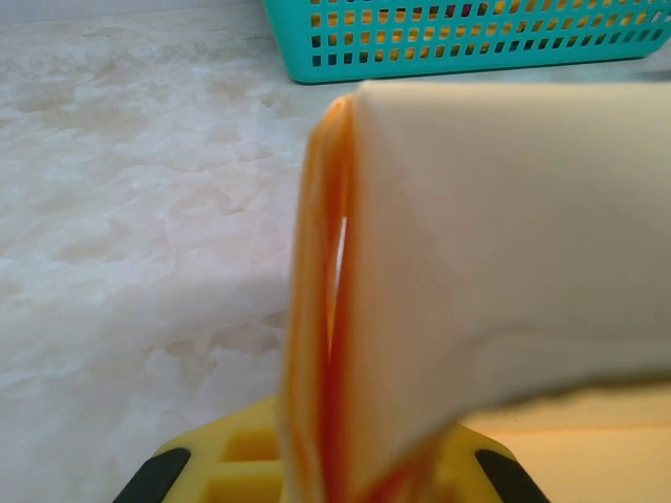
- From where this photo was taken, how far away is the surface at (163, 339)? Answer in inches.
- 5.9 inches
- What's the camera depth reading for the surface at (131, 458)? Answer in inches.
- 4.8 inches
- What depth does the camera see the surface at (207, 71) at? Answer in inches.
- 12.5 inches
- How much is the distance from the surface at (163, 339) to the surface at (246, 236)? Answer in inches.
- 2.3 inches
